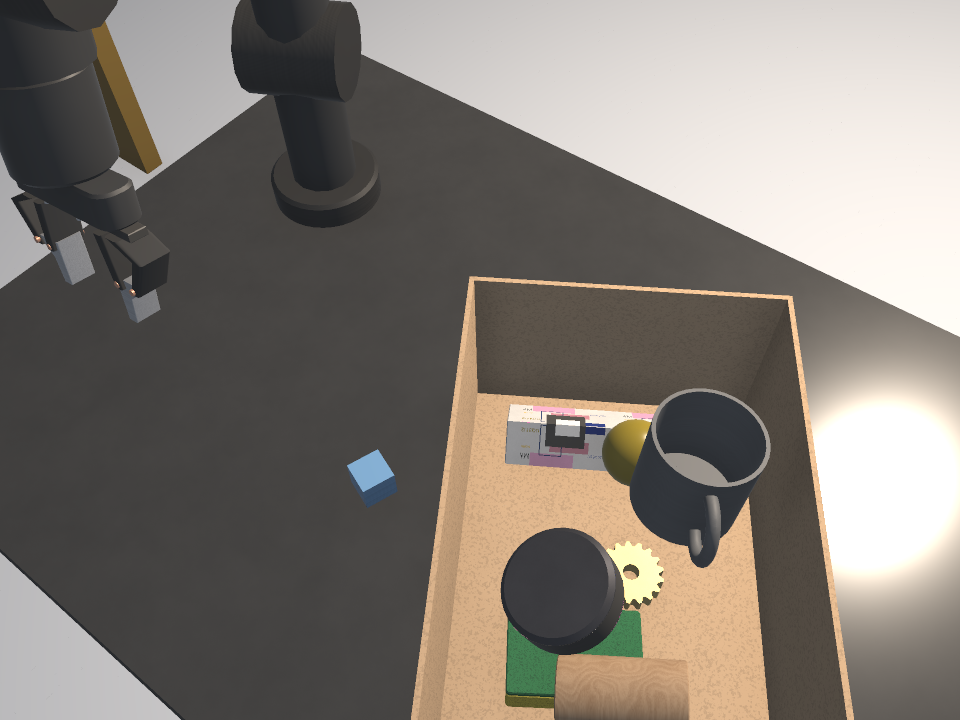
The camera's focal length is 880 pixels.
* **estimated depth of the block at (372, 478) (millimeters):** 772
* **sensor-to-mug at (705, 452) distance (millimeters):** 697
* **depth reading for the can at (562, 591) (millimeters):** 618
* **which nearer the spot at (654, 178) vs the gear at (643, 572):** gear at (643, 572)
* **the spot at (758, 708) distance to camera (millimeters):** 682
